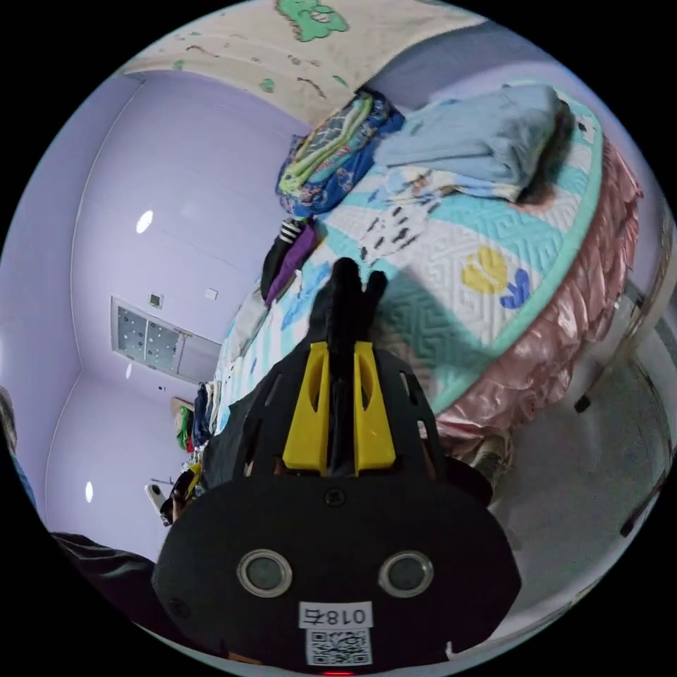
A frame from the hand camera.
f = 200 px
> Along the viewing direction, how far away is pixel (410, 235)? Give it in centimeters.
29.8
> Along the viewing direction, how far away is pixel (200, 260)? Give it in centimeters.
148.8
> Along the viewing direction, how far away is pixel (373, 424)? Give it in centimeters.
7.1
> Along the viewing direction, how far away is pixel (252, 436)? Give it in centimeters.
6.7
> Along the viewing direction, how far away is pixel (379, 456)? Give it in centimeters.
6.1
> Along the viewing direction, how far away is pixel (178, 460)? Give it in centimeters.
213.6
